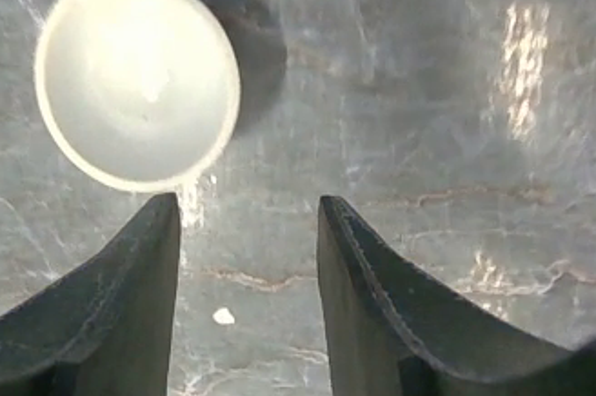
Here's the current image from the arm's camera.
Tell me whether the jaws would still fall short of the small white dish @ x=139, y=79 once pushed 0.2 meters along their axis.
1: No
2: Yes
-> 1: No
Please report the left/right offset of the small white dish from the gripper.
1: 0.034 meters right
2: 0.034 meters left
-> 2: 0.034 meters left
